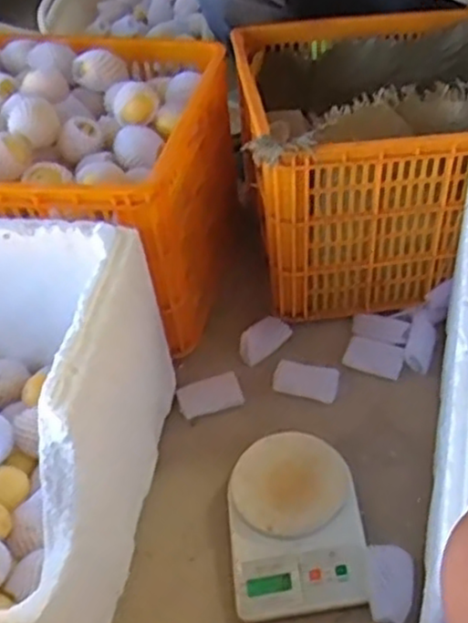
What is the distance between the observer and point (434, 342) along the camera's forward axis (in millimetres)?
1032

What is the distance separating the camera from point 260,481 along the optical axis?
867 millimetres

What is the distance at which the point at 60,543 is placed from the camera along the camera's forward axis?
675 millimetres

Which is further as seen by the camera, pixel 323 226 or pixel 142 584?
pixel 323 226

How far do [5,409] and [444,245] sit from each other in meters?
0.65

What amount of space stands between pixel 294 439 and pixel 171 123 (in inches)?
18.64

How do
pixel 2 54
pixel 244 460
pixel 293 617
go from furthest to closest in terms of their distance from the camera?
1. pixel 2 54
2. pixel 244 460
3. pixel 293 617

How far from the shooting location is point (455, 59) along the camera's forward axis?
1253 millimetres

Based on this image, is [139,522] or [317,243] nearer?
[139,522]

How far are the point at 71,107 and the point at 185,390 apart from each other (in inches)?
17.95

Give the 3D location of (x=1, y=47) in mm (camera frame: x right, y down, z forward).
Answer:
(-364, -417, 1151)

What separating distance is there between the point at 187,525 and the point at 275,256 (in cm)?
38.4

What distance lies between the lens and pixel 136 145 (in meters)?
0.99

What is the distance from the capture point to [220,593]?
82.3 centimetres

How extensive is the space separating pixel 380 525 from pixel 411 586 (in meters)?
0.08

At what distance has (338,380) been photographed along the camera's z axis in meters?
1.01

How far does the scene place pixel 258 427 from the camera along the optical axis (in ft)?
3.19

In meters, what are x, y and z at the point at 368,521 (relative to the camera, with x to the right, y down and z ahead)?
(0.160, 0.249, 0.837)

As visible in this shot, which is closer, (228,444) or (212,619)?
(212,619)

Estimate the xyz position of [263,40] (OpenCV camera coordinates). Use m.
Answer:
(0.050, -0.456, 1.180)

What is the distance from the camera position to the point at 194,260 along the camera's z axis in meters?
1.04

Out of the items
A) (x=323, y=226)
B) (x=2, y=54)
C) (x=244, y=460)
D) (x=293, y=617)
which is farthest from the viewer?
(x=2, y=54)

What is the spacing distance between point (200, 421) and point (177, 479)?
0.290 feet
